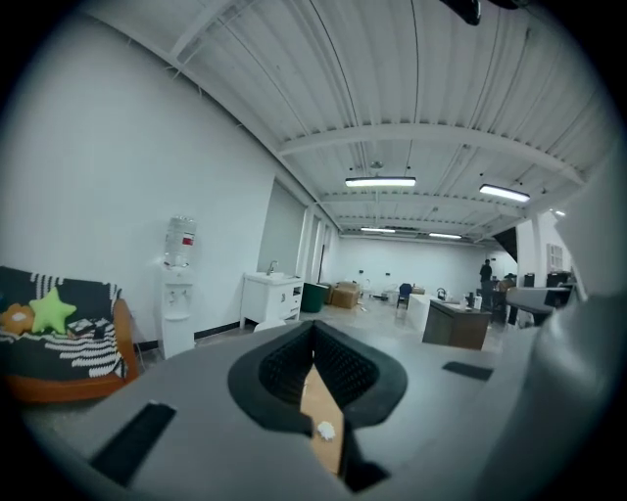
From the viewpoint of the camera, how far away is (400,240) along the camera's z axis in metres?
4.716

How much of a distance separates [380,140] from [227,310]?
3087 mm

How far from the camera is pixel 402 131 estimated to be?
127.1cm

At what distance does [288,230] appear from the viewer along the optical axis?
305.2 cm

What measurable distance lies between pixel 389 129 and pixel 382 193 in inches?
74.01

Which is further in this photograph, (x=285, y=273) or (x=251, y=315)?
(x=285, y=273)

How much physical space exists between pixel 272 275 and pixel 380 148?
2.560 metres

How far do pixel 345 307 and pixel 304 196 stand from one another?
303.8 centimetres

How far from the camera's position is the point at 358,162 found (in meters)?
2.226

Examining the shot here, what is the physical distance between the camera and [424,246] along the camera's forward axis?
438.9 centimetres

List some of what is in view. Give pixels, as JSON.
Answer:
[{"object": "trash", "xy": [324, 429]}]

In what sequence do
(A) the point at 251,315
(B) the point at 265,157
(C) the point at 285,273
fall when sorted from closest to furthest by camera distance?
(A) the point at 251,315
(B) the point at 265,157
(C) the point at 285,273

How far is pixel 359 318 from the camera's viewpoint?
9.876 ft

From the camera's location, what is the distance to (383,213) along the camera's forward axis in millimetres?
4166

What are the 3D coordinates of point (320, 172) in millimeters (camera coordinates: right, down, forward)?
(205, -1521, 2712)

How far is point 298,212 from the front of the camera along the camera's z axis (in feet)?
11.074

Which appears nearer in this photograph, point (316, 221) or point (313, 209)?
point (313, 209)

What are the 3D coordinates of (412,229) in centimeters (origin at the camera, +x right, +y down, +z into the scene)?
(349.6, -67.9, 440.4)
